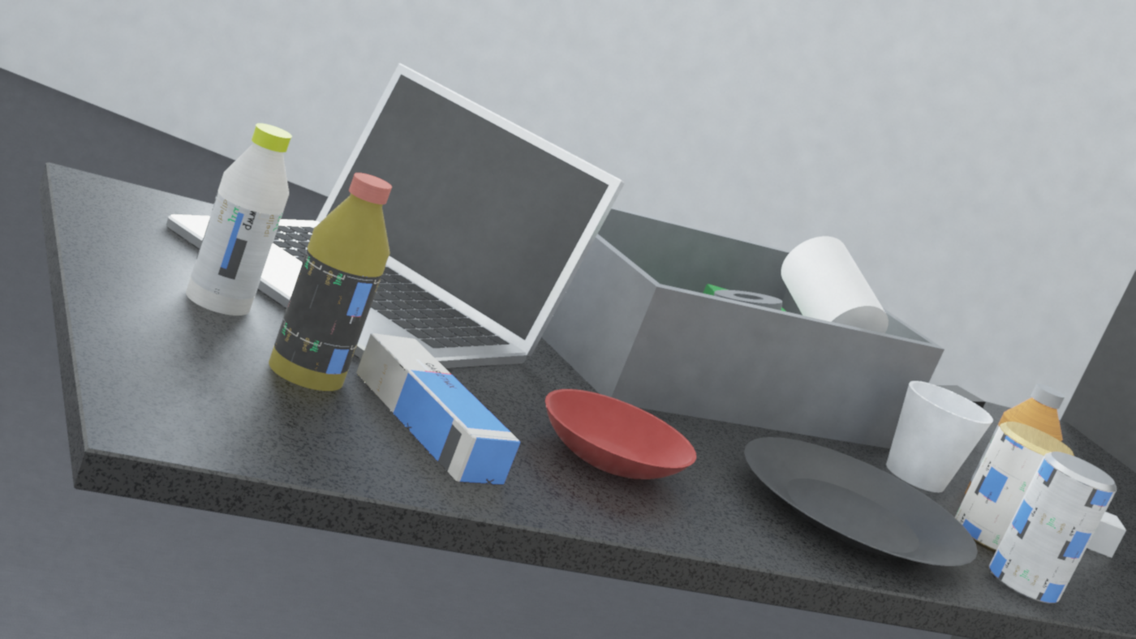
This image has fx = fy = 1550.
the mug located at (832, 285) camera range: 1.59 m
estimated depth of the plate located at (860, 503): 1.43 m
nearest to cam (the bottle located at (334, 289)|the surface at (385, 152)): The bottle located at (334, 289)
